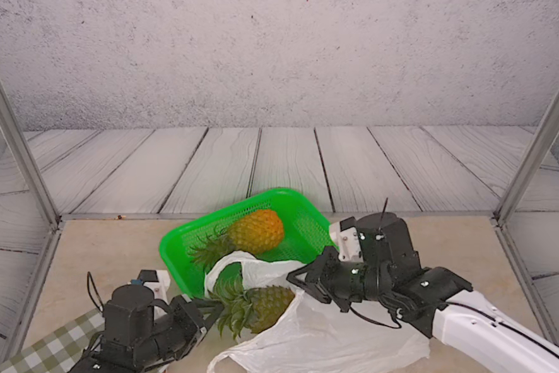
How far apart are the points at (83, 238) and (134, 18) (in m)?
0.556
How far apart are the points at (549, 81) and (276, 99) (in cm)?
57.0
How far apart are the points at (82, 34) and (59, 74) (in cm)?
10.5
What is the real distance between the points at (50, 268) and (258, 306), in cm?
60.1
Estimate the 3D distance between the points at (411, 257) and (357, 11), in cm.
52.5
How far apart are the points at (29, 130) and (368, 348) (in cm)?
86.5
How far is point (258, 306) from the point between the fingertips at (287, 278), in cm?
7.4
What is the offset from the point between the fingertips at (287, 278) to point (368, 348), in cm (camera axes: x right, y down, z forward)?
13.9, 12.0, 1.3
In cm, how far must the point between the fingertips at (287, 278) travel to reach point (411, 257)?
22.9
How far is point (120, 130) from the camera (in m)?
1.088
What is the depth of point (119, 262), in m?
1.156
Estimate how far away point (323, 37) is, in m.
0.926
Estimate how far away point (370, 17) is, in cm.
90.1
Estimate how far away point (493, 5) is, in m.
0.881
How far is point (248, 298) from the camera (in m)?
0.819
